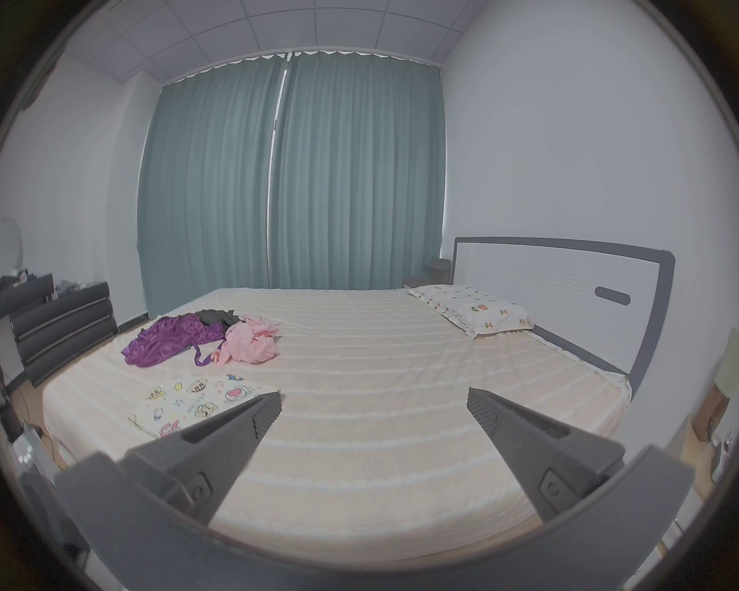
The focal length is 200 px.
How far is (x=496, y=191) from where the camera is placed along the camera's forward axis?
3.516ft

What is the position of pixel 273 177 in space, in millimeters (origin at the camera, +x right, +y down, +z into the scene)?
(-846, -1051, 1498)

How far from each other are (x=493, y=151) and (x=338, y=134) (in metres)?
1.303

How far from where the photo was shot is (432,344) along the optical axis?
70.6 cm

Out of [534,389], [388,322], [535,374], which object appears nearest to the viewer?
[534,389]

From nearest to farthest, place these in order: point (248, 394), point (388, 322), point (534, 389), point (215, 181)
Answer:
point (248, 394) < point (534, 389) < point (388, 322) < point (215, 181)

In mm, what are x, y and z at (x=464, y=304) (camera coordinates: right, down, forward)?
(463, 41, 909)

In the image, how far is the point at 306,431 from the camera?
0.330 m

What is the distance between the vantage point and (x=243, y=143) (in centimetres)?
136.6

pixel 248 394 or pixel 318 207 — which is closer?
pixel 248 394

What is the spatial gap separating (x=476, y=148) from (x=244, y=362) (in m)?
1.908

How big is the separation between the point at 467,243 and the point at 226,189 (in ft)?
7.101

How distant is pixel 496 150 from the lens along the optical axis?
3.248 ft

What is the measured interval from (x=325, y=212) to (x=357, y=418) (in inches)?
65.98

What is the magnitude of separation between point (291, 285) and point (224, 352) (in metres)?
1.329

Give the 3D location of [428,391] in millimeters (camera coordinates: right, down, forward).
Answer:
(150, 242, 463)

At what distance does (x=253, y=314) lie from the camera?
0.921 meters

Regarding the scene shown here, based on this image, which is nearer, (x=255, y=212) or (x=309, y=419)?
(x=309, y=419)

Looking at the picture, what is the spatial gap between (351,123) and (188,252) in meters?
2.021

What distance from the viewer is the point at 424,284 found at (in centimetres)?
177.7

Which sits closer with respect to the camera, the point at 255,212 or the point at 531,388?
the point at 531,388

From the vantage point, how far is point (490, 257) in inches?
45.56

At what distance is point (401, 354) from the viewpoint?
0.641 metres
